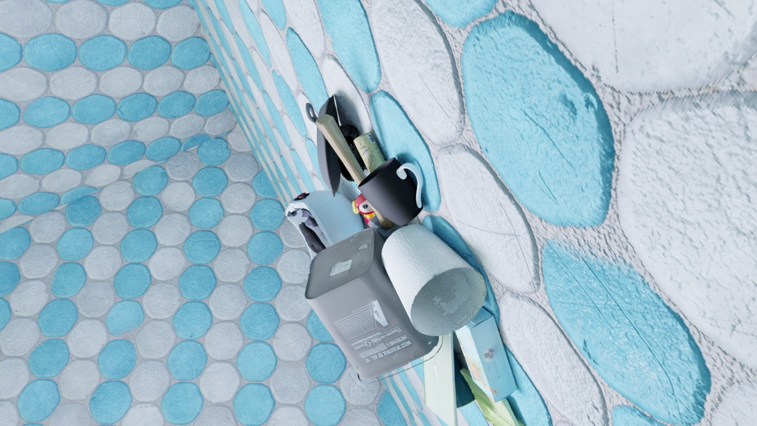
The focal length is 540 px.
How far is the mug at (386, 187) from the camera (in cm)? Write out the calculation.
Edges: (375, 169), (418, 215)
Physical size ~ 10.7 cm
Size in the image = sqrt((418 - 375)**2 + (215 - 169)**2) = 63 px
Distance = focal length * physical size / size in the image = 540 * 10.7 / 63 = 91.7 cm
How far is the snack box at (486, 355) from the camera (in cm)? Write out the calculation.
Edges: (472, 319), (501, 400)
Physical size ~ 14.9 cm
Size in the image = sqrt((501 - 472)**2 + (400 - 319)**2) = 86 px
Distance = focal length * physical size / size in the image = 540 * 14.9 / 86 = 93.6 cm
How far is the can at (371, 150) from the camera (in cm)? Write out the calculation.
Edges: (361, 135), (377, 168)
Physical size ~ 6.9 cm
Size in the image = sqrt((377 - 361)**2 + (168 - 135)**2) = 37 px
Distance = focal length * physical size / size in the image = 540 * 6.9 / 37 = 100.7 cm
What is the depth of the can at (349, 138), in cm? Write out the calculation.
Edges: (343, 124), (353, 181)
Physical size ~ 12.1 cm
Size in the image = sqrt((353 - 343)**2 + (181 - 124)**2) = 58 px
Distance = focal length * physical size / size in the image = 540 * 12.1 / 58 = 112.7 cm
